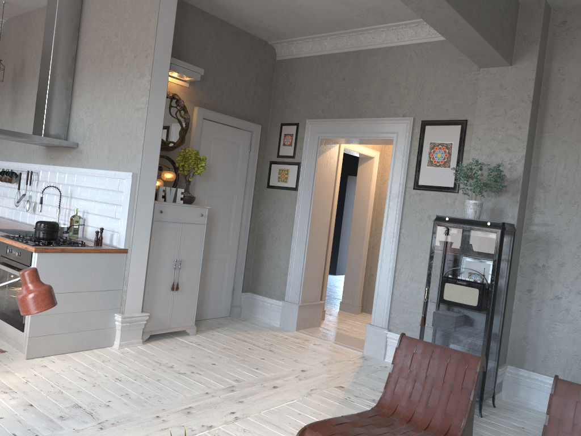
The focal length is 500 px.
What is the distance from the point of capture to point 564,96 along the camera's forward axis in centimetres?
411

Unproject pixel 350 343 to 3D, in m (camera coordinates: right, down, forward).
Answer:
(0.42, 1.34, 5.39)

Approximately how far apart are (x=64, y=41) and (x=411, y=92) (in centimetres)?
349

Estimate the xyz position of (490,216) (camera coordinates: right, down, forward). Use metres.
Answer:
(1.50, -0.01, 4.22)

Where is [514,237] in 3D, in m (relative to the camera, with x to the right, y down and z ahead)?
(1.59, 0.15, 3.96)

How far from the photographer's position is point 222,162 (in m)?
5.60

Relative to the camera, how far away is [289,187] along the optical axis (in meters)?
5.87

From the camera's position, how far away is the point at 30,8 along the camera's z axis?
580cm

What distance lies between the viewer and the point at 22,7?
582cm

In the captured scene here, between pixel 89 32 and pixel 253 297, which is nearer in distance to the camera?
pixel 89 32

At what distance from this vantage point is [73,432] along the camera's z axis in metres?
2.79

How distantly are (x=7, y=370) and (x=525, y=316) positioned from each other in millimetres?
3983

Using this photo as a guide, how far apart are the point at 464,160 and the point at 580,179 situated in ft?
3.20

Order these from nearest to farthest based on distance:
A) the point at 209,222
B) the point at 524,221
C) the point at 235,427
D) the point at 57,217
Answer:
the point at 235,427
the point at 524,221
the point at 57,217
the point at 209,222

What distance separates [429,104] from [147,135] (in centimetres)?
264

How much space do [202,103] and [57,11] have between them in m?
1.62

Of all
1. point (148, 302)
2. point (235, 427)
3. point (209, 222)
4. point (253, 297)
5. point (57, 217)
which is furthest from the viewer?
point (253, 297)

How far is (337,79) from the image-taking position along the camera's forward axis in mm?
5540

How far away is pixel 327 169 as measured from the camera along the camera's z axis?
5.81m

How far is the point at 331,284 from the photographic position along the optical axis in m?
9.64

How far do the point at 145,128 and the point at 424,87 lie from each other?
2638 millimetres

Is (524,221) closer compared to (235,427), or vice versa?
(235,427)

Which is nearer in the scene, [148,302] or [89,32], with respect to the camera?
[148,302]
